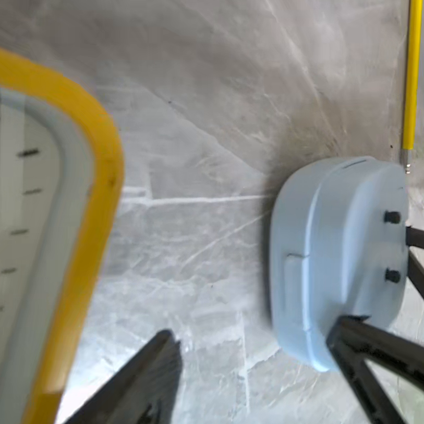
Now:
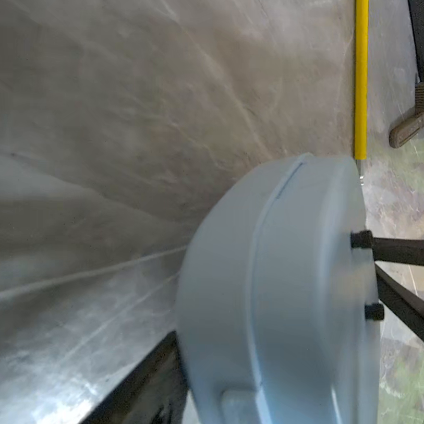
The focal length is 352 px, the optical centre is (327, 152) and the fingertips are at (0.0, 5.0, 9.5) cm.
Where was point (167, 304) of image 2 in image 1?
[253, 238]
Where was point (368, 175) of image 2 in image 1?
[414, 168]
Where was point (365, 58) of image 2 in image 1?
[416, 57]
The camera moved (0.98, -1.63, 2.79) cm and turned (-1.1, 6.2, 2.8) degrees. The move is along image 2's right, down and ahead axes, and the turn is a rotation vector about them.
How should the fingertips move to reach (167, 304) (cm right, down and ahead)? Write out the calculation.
Match in image 1: (253, 238)
Lens distortion: small
Without the rotation = (253, 238) rotated by (1.1, -6.2, -2.8) degrees = (217, 238)
Parallax in y = 238 − 304 = -66 px
Pixels from centre = 238 − 152 = 86 px
Depth = (focal length × move down − pixels from centre × move ahead) / parallax = (352 × (-1.63) − 86 × 2.79) / (-66) = (-573.76 − 239.94) / (-66) = -813.7 / (-66) = 12.3 cm
Right of the camera ≈ -5.6 cm
Down from the camera ≈ 5.0 cm
Offset = (right, down, depth) − fingertips = (-5.6, 5.0, 12.3) − (0.0, 5.0, 9.5) = (-5.6, 0.0, 2.8) cm
Would closing now pinch that exact spot? no
